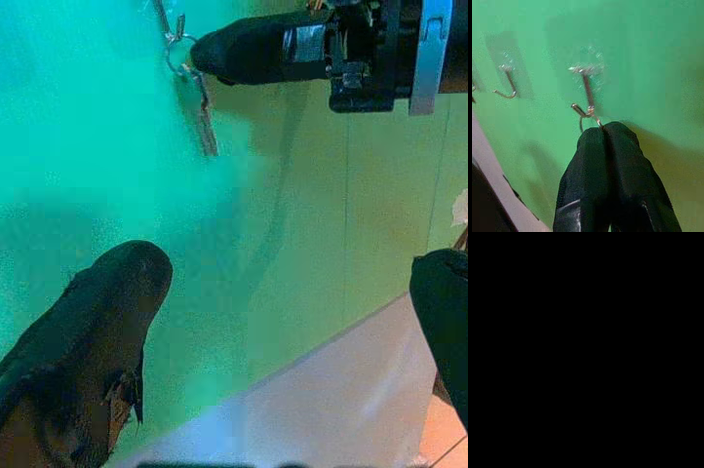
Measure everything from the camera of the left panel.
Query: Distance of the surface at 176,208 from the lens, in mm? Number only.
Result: 246
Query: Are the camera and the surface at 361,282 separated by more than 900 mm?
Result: No
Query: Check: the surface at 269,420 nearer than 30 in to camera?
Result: Yes
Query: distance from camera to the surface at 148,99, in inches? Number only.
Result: 8.2
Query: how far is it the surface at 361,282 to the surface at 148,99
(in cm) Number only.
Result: 27.4
